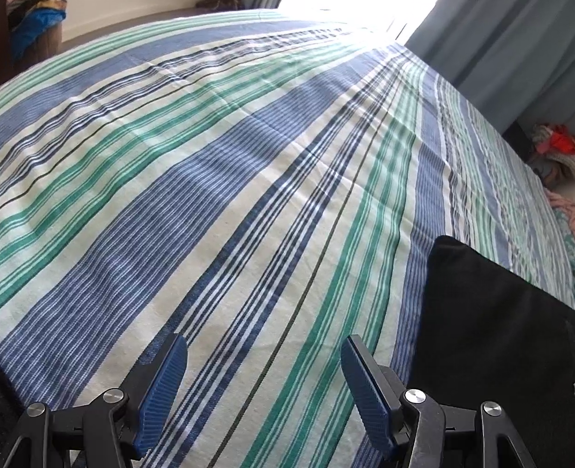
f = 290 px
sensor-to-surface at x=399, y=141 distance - 41.1 cm
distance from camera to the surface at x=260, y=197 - 21.9 cm
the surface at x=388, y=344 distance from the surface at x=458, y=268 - 12.9 cm
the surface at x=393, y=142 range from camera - 39.8 cm
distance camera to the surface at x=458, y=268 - 25.4 cm
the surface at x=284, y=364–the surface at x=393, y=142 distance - 36.4 cm
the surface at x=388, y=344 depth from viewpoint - 18.9 cm
